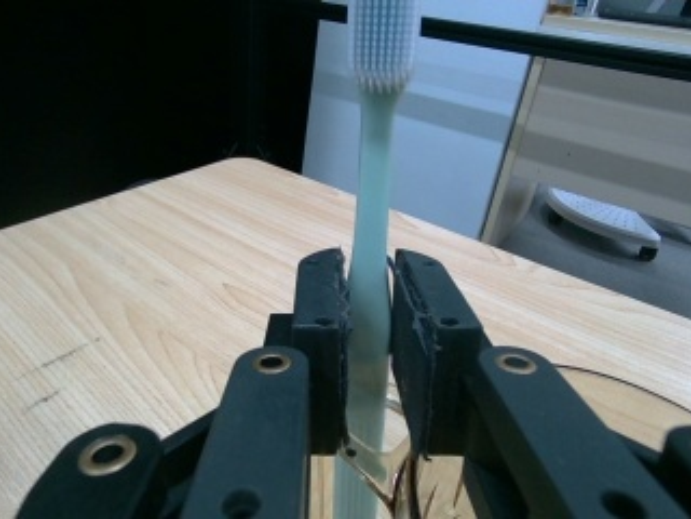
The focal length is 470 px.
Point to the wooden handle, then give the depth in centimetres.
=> The camera can't see the wooden handle from here.
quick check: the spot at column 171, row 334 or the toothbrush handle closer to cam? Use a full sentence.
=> In the comparison between the spot at column 171, row 334 and the toothbrush handle, the closer to the camera is the toothbrush handle.
